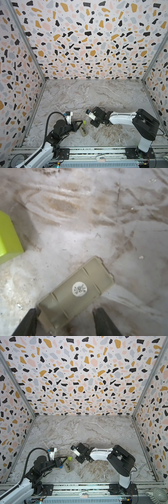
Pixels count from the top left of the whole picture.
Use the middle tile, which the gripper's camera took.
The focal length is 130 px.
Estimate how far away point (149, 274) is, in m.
0.100
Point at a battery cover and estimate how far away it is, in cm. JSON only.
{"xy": [77, 289], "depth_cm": 10.0}
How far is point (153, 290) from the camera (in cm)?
9.9
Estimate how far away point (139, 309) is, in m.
0.098
